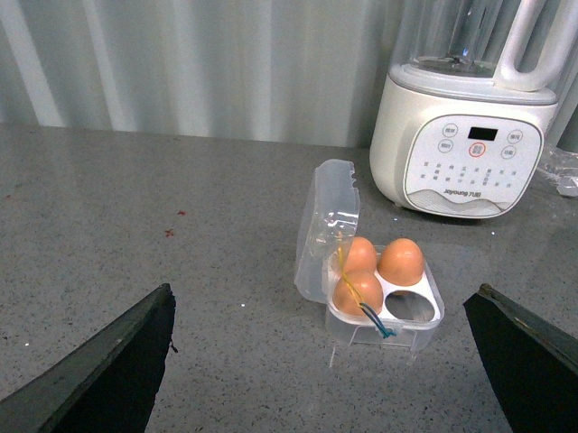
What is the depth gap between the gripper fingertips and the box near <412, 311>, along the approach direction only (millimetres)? 158 millimetres
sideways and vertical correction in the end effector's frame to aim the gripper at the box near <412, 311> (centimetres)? right 10 centimetres / down 16 centimetres
